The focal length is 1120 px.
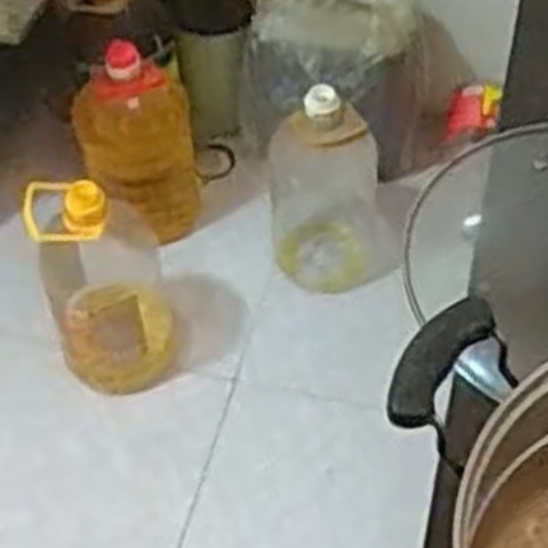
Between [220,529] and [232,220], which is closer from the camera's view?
[220,529]

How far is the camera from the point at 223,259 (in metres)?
1.70

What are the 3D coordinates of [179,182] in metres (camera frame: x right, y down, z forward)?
(-0.140, -0.137, 1.658)

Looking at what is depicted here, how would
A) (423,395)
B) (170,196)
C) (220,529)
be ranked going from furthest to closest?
(170,196) → (220,529) → (423,395)

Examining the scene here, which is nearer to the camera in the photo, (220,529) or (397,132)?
(220,529)

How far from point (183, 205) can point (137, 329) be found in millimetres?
262

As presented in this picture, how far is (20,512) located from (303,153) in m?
0.61

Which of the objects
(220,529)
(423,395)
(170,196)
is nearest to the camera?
(423,395)

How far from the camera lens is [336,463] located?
1.53m

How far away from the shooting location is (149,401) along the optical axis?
1598mm

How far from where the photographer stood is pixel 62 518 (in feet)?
5.03

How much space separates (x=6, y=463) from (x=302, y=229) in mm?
537

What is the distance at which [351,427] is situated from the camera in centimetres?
155.0

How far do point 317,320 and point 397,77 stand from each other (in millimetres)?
377

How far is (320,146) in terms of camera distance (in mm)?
1454

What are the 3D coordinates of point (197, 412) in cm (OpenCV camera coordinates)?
(-10.6, 19.3, 158.9)

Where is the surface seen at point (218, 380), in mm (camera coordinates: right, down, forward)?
(-78, 152, 1616)

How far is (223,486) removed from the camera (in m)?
1.53

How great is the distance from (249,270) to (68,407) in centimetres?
32.8

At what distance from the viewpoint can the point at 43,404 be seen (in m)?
1.61

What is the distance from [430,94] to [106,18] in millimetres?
527

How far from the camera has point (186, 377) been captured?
1620 millimetres

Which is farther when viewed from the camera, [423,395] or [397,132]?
[397,132]
